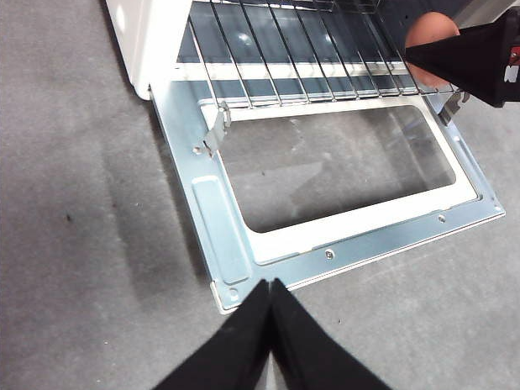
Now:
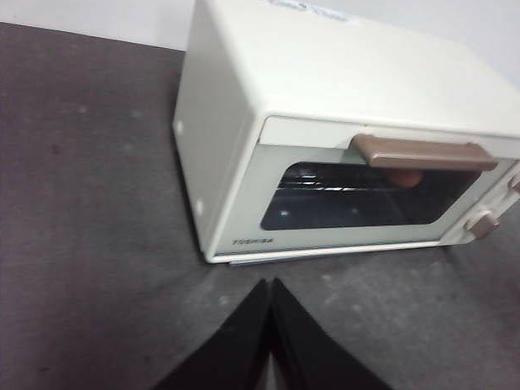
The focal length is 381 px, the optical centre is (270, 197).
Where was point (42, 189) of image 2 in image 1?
out of view
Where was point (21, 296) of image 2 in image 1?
out of view
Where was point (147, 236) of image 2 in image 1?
[54, 64]
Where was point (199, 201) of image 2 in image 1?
[119, 8]
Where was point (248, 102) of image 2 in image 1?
out of view
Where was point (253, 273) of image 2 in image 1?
hidden
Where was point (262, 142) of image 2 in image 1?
out of view
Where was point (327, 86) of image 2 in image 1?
out of view
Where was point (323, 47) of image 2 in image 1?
out of view
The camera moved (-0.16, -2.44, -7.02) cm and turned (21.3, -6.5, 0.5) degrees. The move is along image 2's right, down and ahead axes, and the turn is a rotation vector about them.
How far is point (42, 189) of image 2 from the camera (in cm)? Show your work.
In image 1: out of view, so can't triangulate
Estimated depth ≈ 38.9 cm
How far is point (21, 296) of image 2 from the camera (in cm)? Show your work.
In image 1: out of view, so can't triangulate
Estimated depth ≈ 31.2 cm
